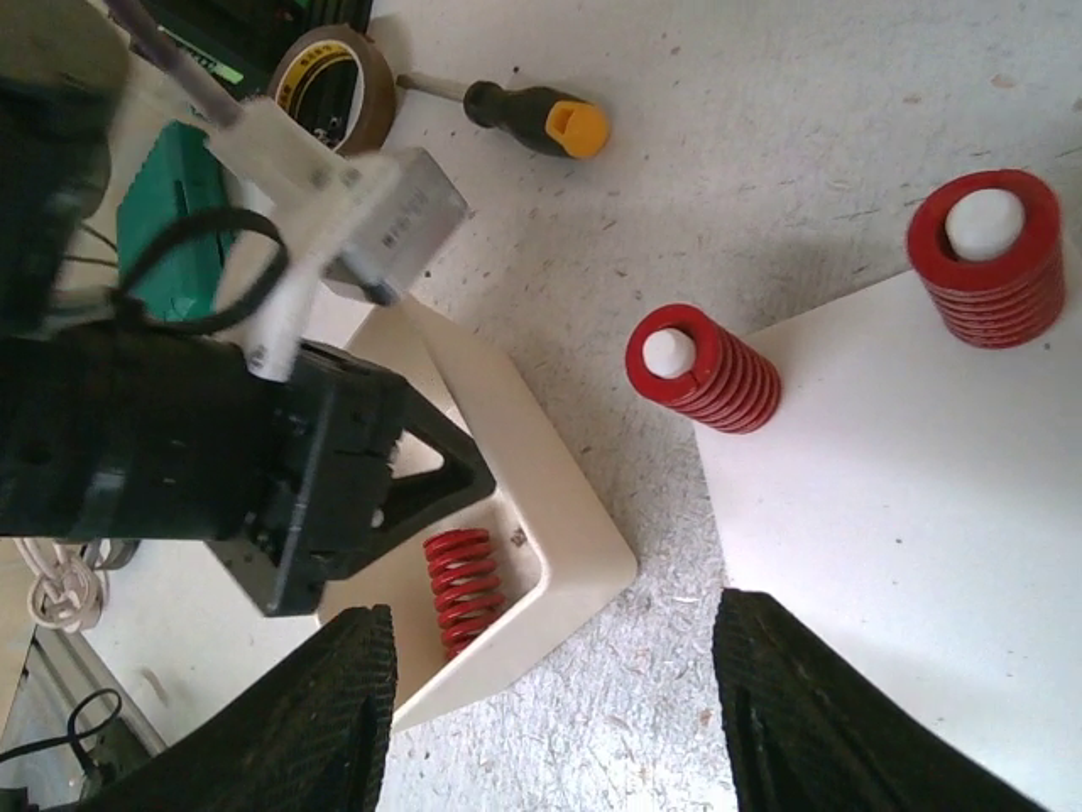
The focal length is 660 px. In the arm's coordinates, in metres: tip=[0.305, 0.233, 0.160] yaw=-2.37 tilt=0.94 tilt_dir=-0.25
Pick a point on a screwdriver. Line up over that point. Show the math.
Screwdriver: at (546, 119)
Spot straight below the gripper: (819, 612)
Error right in the picture ≈ -0.086 m
Error up in the picture ≈ 0.213 m
Picture right, in the arm's axes = (cos(yaw), sin(yaw)) = (cos(-2.37), sin(-2.37)) = (-0.717, -0.697)
Picture up, in the arm's axes = (-sin(yaw), cos(yaw)) = (0.697, -0.717)
Move = error right × picture right + error up × picture up = -0.086 × (-0.717, -0.697) + 0.213 × (0.697, -0.717) = (0.210, -0.093) m
Goal = tip + move = (0.305, 0.233) + (0.210, -0.093) = (0.515, 0.140) m
Distance to move = √(0.210² + (-0.093)²) = 0.230 m
Lined up to begin with (within 0.02 m)? 0.230 ≥ 0.02, so no
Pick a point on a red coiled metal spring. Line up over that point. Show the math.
Red coiled metal spring: at (467, 592)
Spot straight below the gripper: (819, 612)
Error right in the picture ≈ -0.137 m
Error up in the picture ≈ 0.007 m
Picture right, in the arm's axes = (cos(yaw), sin(yaw)) = (cos(-2.37), sin(-2.37)) = (-0.717, -0.697)
Picture up, in the arm's axes = (-sin(yaw), cos(yaw)) = (0.697, -0.717)
Move = error right × picture right + error up × picture up = -0.137 × (-0.717, -0.697) + 0.007 × (0.697, -0.717) = (0.103, 0.090) m
Goal = tip + move = (0.305, 0.233) + (0.103, 0.090) = (0.408, 0.323) m
Distance to move = √(0.103² + 0.090²) = 0.137 m
Lined up to begin with (within 0.02 m)? 0.137 ≥ 0.02, so no
